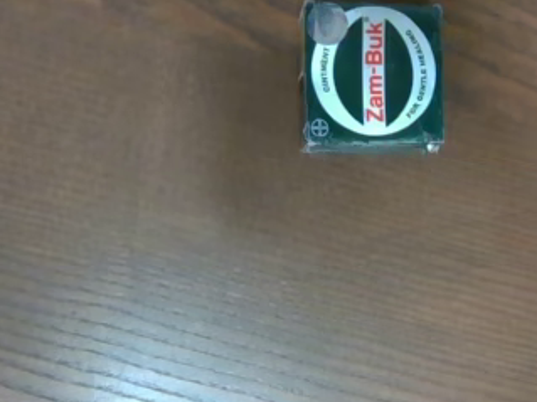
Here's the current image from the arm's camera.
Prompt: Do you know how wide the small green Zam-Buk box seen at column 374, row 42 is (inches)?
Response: 2.5 in

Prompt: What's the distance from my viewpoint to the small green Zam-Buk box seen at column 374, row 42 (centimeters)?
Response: 23.9 cm

